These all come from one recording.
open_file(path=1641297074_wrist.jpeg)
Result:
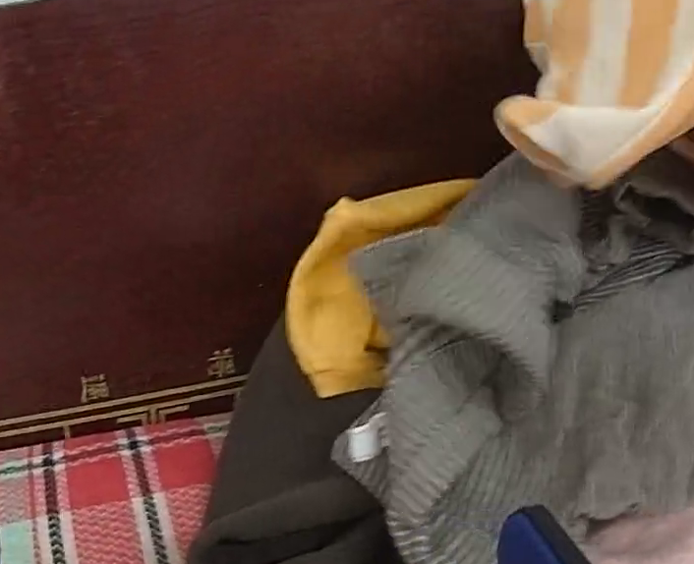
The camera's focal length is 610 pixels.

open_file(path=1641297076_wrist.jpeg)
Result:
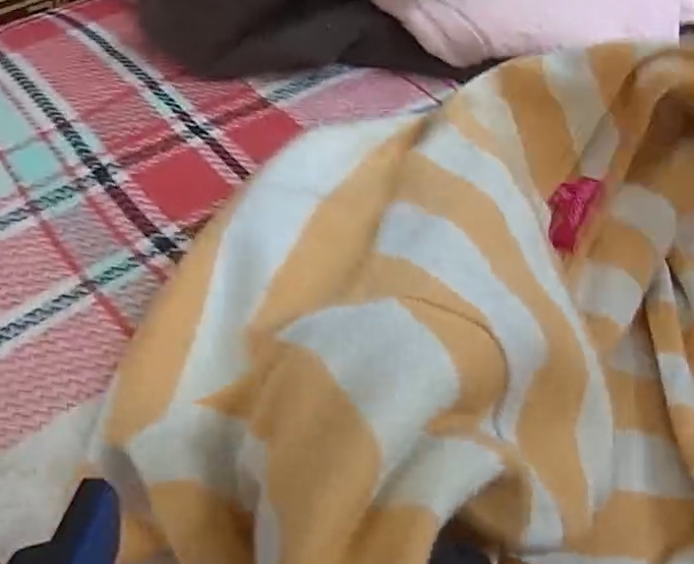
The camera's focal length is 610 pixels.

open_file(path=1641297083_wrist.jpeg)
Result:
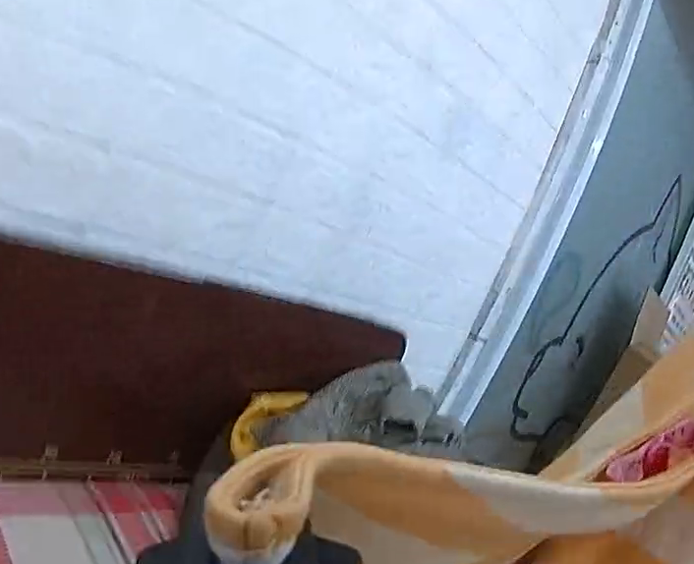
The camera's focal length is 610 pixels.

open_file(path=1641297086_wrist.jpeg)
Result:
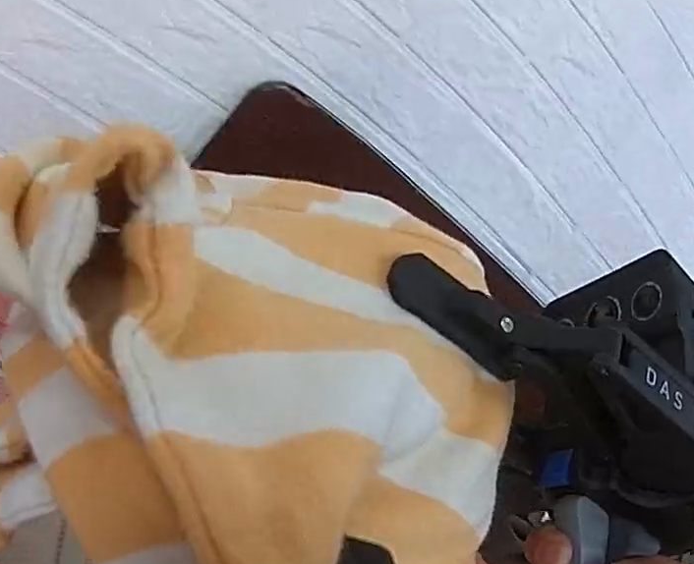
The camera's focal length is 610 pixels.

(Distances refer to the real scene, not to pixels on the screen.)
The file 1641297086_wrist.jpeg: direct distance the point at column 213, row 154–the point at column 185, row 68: 7.8 centimeters
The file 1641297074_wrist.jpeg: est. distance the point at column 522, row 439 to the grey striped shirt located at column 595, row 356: 5.4 centimeters
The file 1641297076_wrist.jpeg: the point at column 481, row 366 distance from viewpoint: 12.5 centimeters
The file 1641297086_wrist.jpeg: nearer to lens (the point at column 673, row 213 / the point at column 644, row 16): the point at column 644, row 16
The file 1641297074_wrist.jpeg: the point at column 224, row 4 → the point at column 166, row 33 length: 2.8 centimeters
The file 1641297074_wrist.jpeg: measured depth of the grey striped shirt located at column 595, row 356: 24.3 centimeters
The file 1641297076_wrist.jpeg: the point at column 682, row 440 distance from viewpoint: 19.5 centimeters
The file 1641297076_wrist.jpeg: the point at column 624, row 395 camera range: 21.0 centimeters
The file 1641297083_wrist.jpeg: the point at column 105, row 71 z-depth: 45.3 centimeters
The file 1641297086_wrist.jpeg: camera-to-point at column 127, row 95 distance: 45.8 centimeters
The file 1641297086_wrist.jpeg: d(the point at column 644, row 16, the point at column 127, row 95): 50.2 centimeters
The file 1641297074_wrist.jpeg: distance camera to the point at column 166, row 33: 22.7 centimeters
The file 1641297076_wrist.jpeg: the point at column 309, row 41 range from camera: 28.5 centimeters
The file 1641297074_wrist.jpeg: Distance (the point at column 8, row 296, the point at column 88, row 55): 11.5 centimeters
